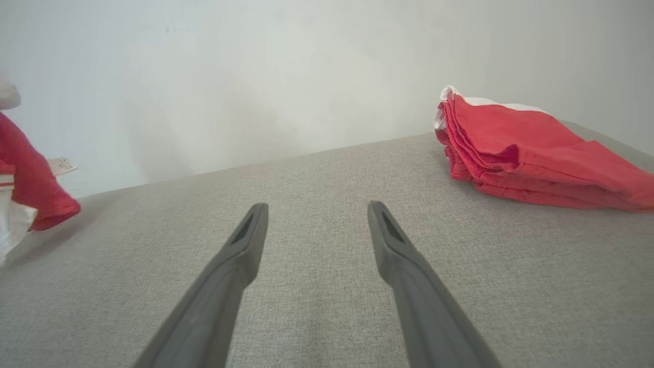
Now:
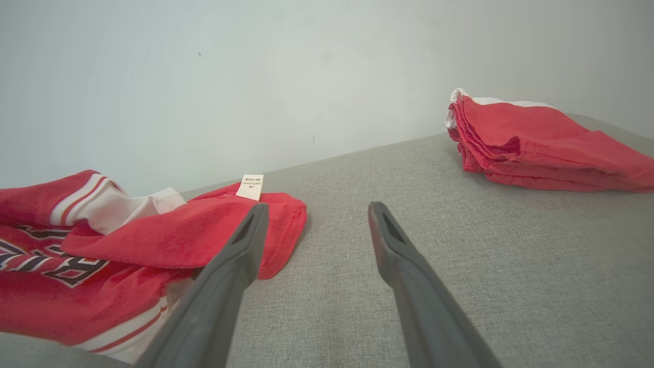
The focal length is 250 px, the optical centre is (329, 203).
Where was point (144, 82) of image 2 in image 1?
[103, 59]
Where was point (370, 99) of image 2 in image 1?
[354, 93]
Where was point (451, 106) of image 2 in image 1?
[441, 105]
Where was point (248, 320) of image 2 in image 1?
hidden
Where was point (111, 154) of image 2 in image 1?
[66, 139]
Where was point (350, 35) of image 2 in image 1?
[334, 20]
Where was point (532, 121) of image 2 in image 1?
[526, 127]
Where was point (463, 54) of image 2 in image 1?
[453, 50]
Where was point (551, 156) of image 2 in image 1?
[551, 169]
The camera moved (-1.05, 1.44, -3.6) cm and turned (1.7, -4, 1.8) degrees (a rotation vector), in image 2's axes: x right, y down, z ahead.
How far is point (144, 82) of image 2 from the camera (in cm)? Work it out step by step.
In image 1: (103, 59)
Lens distortion: too large to triangulate
Depth: about 56.6 cm
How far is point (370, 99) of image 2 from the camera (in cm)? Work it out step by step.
In image 1: (354, 93)
Lens distortion: small
With the camera's turn undone = (354, 93) rotated by (-1.7, 4, -1.8) degrees = (368, 100)
Disparity in x = 368 - 370 = -2 px, too small to triangulate
Depth: about 55.5 cm
